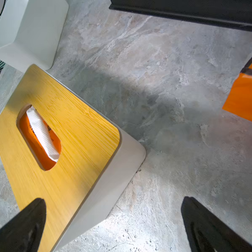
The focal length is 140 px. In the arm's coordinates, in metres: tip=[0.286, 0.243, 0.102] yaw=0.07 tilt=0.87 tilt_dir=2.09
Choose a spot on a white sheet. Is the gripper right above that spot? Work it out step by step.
White sheet: pixel (42, 132)
Where the gripper would land: (148, 188)
Offset right in the image ≈ -0.100 m
Offset up in the image ≈ 0.060 m
Image right, in the arm's axes = (cos(yaw), sin(yaw)) = (cos(0.07), sin(0.07)) = (0.998, 0.070)
Image up, in the arm's axes = (-sin(yaw), cos(yaw)) = (-0.070, 0.998)
Move = offset right × image right + offset up × image up = -0.100 × (0.998, 0.070) + 0.060 × (-0.070, 0.998) = (-0.104, 0.053) m
Target = tip + move = (0.286, 0.243) + (-0.104, 0.053) = (0.182, 0.296) m
Length of the move = √((-0.104)² + 0.053²) = 0.117 m
Lined up (within 0.02 m)? 0.117 ≥ 0.02, so no
